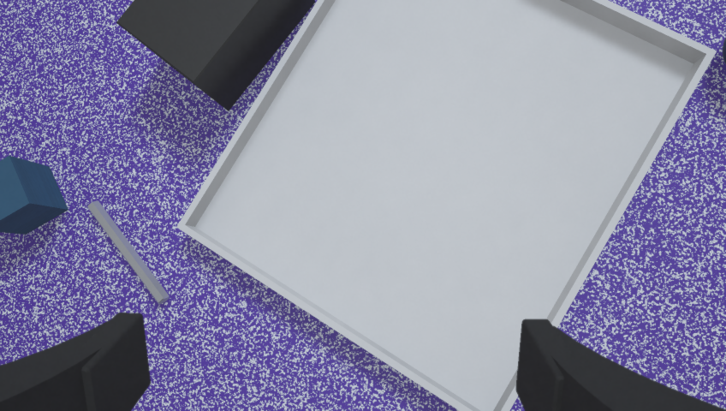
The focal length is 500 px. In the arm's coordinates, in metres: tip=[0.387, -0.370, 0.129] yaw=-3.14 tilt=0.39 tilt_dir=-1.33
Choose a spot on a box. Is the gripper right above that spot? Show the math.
Box: at (215, 38)
Where the gripper would land: (385, 303)
Gap right in the picture ≈ -0.090 m
Gap up in the picture ≈ 0.142 m
Picture right, in the arm's axes = (cos(yaw), sin(yaw)) = (cos(-3.14), sin(-3.14)) = (-1.000, -0.002)
Picture up, in the arm's axes = (-sin(yaw), cos(yaw)) = (0.002, -1.000)
Move = gap right × picture right + gap up × picture up = -0.090 × (-1.000, -0.002) + 0.142 × (0.002, -1.000) = (0.090, -0.142) m
Goal = tip + move = (0.387, -0.370) + (0.090, -0.142) = (0.477, -0.512) m
Distance to move = √(0.090² + (-0.142)²) = 0.168 m
Lined up (within 0.02 m)? 0.168 ≥ 0.02, so no
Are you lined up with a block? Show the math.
Block: at (27, 195)
Where the gripper would land: (385, 303)
Gap right in the picture ≈ -0.207 m
Gap up in the picture ≈ 0.059 m
Picture right, in the arm's axes = (cos(yaw), sin(yaw)) = (cos(-3.14), sin(-3.14)) = (-1.000, -0.002)
Picture up, in the arm's axes = (-sin(yaw), cos(yaw)) = (0.002, -1.000)
Move = gap right × picture right + gap up × picture up = -0.207 × (-1.000, -0.002) + 0.059 × (0.002, -1.000) = (0.207, -0.059) m
Goal = tip + move = (0.387, -0.370) + (0.207, -0.059) = (0.594, -0.429) m
Distance to move = √(0.207² + (-0.059)²) = 0.215 m
Lined up (within 0.02 m)? 0.215 ≥ 0.02, so no
